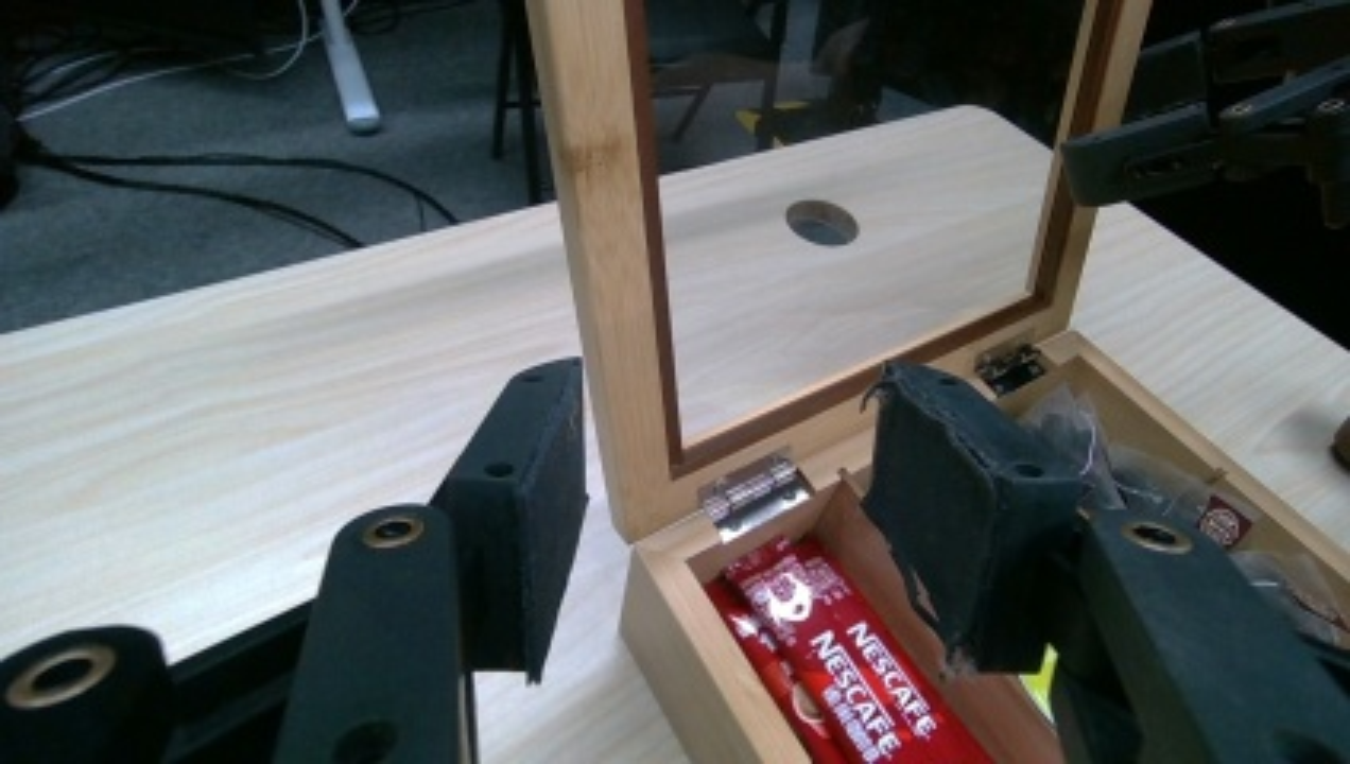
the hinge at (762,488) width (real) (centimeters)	2
